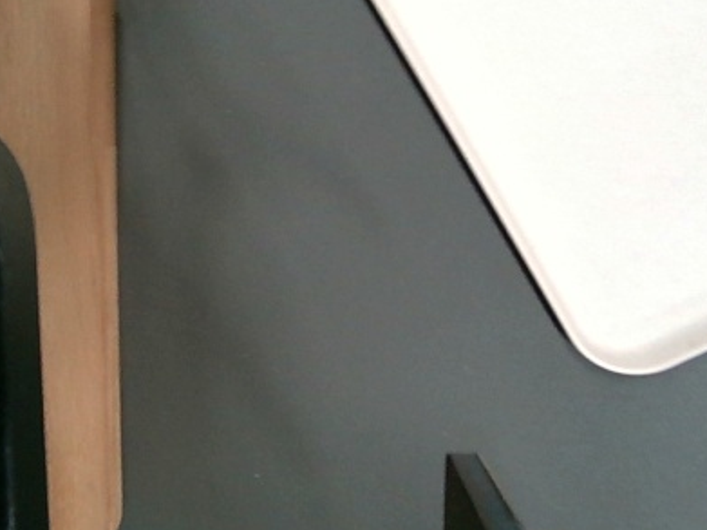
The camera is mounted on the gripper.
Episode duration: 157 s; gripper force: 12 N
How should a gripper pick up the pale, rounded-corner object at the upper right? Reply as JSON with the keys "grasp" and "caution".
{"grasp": "pinch it by its rim", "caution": "keep it level and avoid squeezing too hard"}
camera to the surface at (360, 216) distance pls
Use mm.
384
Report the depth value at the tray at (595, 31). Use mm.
351
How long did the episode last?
157 s
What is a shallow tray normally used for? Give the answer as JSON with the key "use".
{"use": "holding or carrying items"}
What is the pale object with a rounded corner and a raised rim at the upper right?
It looks like a white tray or shallow lid, only partly in view.
